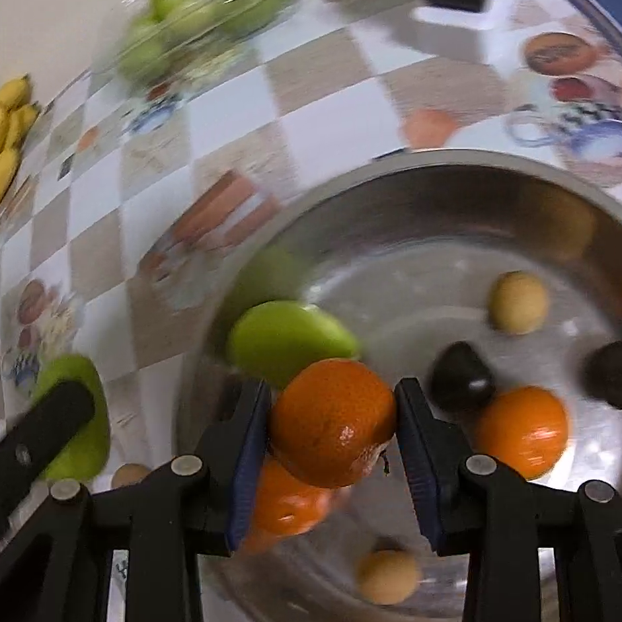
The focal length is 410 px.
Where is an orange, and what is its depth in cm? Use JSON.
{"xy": [331, 424], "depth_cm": 10.4}
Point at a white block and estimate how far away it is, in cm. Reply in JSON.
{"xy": [463, 36], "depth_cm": 19.1}
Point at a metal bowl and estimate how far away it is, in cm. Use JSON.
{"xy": [401, 247], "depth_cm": 18.8}
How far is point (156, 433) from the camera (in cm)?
21.4
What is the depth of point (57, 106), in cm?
38.2
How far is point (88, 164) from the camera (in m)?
0.30
